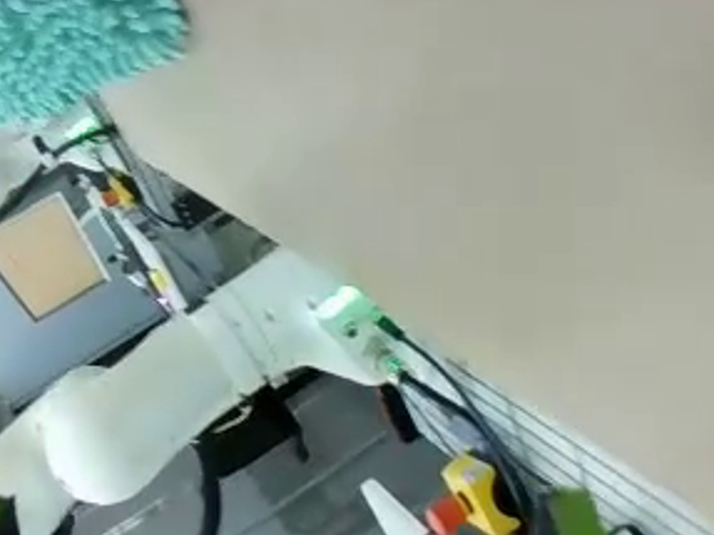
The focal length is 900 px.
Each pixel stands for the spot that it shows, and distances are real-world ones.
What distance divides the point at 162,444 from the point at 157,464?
0.023 metres

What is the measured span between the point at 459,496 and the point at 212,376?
0.305 m

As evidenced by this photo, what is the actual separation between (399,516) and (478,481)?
227 millimetres

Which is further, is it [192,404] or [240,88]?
[192,404]

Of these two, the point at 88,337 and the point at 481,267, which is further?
the point at 88,337

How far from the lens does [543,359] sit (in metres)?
0.346

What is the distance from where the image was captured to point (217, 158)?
0.644 metres

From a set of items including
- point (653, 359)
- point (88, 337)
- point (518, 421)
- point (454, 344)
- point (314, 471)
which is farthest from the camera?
point (88, 337)

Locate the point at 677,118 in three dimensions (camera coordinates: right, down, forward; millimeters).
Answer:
(76, -35, 200)

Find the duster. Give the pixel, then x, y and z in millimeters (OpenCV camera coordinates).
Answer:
(48, 23), at (-186, -150, 510)

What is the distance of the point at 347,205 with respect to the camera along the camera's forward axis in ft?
1.474

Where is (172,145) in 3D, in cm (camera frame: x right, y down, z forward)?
(-15.8, -10.6, 75.8)

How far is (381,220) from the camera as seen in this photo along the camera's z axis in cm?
41.9

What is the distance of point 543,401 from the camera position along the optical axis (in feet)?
1.218

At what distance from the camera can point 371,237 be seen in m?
0.446

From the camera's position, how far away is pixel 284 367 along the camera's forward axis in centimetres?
90.9

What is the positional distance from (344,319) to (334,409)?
4.052 meters

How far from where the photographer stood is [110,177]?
91.82 inches
